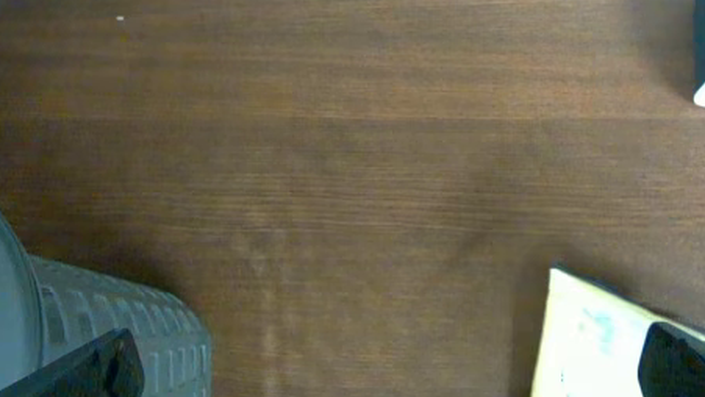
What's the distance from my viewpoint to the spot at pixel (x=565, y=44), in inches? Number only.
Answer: 18.2
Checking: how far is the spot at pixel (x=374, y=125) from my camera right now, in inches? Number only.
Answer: 18.5
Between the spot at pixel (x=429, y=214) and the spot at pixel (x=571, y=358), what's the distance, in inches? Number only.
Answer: 6.5
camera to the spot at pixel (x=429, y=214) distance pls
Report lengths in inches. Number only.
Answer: 17.6
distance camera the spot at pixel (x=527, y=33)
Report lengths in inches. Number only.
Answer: 18.5
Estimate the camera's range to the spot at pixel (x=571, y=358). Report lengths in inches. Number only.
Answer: 15.9
